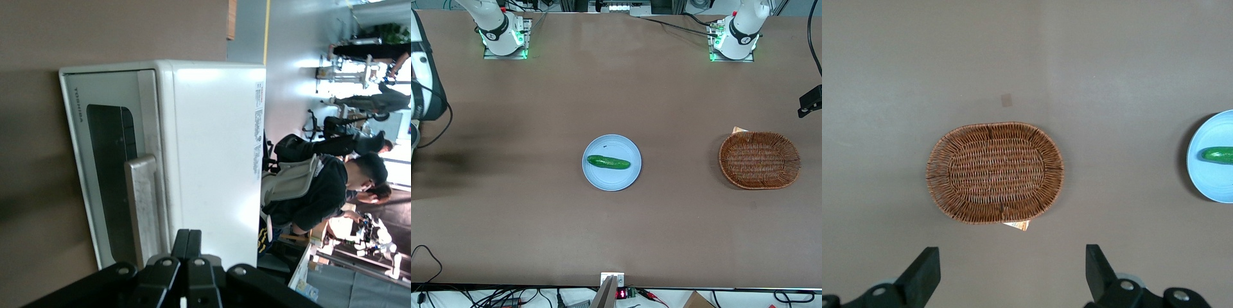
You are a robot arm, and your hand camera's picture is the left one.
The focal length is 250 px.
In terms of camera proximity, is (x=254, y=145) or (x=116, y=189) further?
(x=254, y=145)

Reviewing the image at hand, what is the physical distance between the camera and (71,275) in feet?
1.25

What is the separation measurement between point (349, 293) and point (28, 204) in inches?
101.46

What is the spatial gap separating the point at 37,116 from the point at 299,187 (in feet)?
4.34

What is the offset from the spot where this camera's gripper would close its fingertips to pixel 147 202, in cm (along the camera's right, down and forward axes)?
(-4.7, -0.9, 7.4)

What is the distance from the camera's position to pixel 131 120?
0.873 ft

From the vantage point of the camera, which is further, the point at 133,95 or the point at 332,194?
the point at 332,194

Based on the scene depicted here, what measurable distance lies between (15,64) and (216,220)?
0.983 feet

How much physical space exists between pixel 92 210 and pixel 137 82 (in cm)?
23.1

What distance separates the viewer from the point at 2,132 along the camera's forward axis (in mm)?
285

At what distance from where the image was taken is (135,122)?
0.773ft

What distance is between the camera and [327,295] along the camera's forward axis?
2189 millimetres

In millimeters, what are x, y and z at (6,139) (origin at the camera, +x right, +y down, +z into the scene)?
(-238, -17, 289)

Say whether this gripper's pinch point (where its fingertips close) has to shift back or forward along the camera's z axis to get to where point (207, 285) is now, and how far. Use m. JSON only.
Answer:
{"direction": "back", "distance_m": 0.067}

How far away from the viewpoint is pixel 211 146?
27.0 centimetres

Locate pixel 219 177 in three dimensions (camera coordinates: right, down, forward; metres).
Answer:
(0.013, 0.027, 0.294)

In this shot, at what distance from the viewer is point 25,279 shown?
33.0 cm

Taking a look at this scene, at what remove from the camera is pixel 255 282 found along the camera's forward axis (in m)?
0.09

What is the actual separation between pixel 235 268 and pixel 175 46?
468 mm

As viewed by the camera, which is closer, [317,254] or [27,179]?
[27,179]

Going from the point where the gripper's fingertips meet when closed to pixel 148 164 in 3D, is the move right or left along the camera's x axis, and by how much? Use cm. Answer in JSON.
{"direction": "left", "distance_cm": 4.4}

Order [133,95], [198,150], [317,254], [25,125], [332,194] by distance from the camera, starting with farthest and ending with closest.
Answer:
[317,254] → [332,194] → [25,125] → [198,150] → [133,95]

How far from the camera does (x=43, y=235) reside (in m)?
0.34

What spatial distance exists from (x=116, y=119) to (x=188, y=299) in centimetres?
24.0

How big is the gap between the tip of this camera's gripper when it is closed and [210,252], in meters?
0.17

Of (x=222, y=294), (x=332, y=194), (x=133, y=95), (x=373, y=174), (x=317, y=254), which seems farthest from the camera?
(x=317, y=254)

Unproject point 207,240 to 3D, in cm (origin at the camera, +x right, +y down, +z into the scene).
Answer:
(-0.2, 10.4, 29.9)
